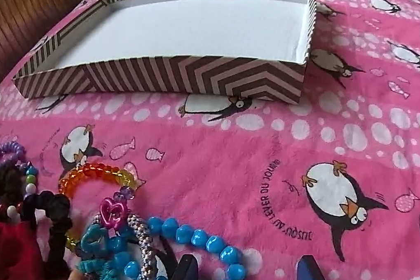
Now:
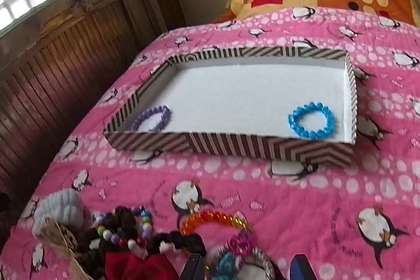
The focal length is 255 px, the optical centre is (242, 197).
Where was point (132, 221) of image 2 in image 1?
[17, 181]
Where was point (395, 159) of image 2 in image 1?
[367, 102]
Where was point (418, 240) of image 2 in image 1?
[400, 217]
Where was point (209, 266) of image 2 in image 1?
[76, 244]
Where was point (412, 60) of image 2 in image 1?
[392, 7]
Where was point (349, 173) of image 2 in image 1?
[297, 113]
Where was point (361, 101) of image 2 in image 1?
[324, 34]
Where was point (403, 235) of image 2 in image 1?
[378, 209]
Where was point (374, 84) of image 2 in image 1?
[342, 21]
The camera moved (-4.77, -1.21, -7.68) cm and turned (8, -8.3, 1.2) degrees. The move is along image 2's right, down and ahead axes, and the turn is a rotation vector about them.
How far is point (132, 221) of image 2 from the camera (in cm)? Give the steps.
In image 1: (17, 181)
Lens distortion: too large to triangulate
Estimated depth ≈ 24.5 cm
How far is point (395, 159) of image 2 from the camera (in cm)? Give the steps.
In image 1: (367, 102)
Lens distortion: too large to triangulate
Estimated depth ≈ 24.5 cm
